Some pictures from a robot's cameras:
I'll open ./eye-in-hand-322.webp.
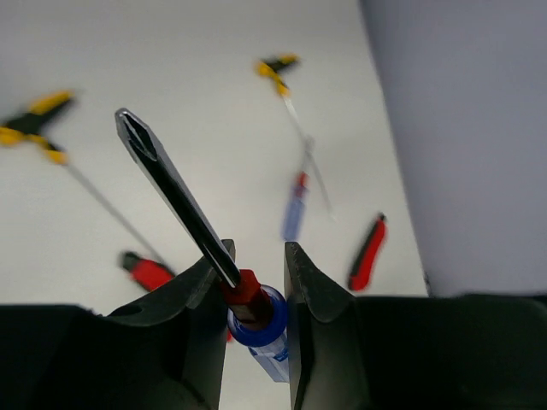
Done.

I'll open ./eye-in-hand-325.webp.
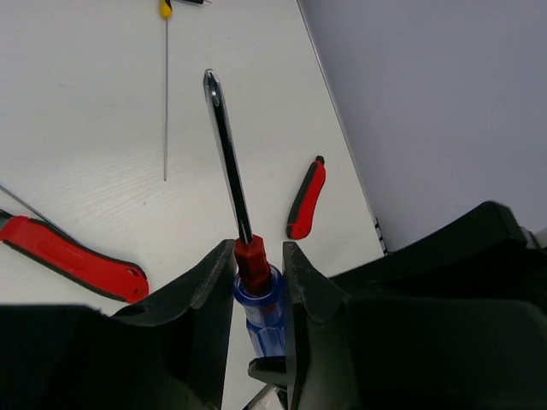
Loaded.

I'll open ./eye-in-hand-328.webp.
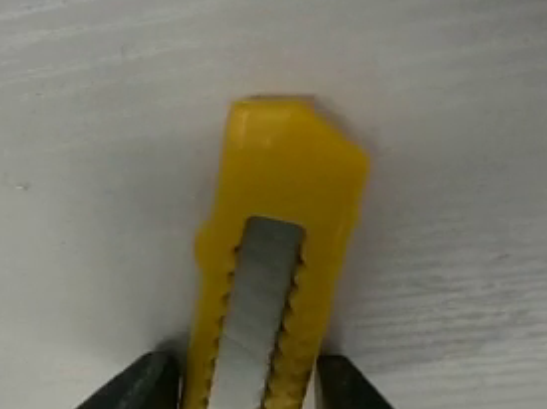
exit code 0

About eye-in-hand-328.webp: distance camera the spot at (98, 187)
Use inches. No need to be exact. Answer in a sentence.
Measured from the camera, the spot at (98, 187) is 5 inches away.
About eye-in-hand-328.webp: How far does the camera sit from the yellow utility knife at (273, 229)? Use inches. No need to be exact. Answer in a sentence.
As far as I can tell, the yellow utility knife at (273, 229) is 5 inches from the camera.
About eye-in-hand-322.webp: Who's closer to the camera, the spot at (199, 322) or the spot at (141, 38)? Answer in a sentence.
Comparing the spot at (199, 322) and the spot at (141, 38), the smaller distance from the camera belongs to the spot at (199, 322).
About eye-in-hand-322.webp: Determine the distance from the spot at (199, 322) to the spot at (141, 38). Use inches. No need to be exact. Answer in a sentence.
A straight line from the spot at (199, 322) to the spot at (141, 38) would be 15 inches long.
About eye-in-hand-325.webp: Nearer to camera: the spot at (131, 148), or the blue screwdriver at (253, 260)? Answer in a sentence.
Between the spot at (131, 148) and the blue screwdriver at (253, 260), the lens is nearest to the blue screwdriver at (253, 260).
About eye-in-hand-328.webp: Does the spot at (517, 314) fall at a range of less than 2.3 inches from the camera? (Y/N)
N.
